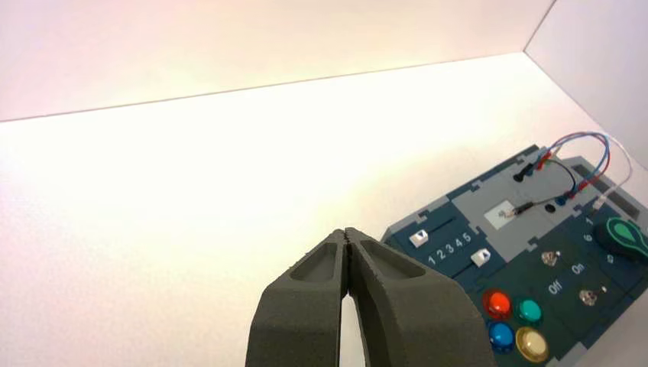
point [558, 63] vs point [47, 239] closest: Point [47, 239]
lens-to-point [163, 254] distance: 43.2 cm
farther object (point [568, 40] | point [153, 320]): Point [568, 40]
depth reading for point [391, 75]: 70.7 cm
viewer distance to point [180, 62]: 52.8 cm
